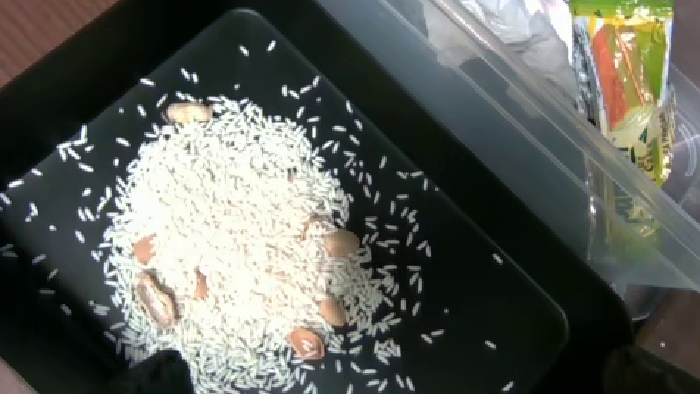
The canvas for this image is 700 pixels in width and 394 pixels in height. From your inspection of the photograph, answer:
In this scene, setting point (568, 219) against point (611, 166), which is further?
point (568, 219)

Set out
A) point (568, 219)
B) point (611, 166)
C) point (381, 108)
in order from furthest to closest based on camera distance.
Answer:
1. point (381, 108)
2. point (568, 219)
3. point (611, 166)

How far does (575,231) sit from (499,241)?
0.038 m

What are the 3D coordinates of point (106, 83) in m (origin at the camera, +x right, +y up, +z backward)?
(-0.113, 0.053, -0.234)

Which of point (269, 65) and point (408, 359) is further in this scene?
point (269, 65)

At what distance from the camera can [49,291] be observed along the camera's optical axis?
22.5cm

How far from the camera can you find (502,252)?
0.243m

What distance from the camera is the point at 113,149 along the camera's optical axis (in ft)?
0.782

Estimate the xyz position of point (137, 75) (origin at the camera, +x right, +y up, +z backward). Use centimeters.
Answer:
(-10.2, 5.9, -24.3)

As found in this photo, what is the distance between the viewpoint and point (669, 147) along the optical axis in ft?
0.758

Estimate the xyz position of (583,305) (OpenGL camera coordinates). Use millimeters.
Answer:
(116, -54, -225)

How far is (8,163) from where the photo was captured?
0.227 m

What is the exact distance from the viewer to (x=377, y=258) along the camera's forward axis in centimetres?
23.7

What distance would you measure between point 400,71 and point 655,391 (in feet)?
0.539

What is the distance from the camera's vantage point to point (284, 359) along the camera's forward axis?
0.739 ft

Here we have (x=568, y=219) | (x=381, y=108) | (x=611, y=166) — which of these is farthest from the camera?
(x=381, y=108)

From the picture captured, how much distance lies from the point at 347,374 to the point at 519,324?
3.57 inches

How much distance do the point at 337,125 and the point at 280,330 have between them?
0.105m

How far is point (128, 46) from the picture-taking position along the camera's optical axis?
22.9 centimetres

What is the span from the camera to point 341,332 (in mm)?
229

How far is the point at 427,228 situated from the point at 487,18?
108 millimetres

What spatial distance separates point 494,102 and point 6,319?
210 millimetres

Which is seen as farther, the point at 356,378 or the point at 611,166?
the point at 356,378
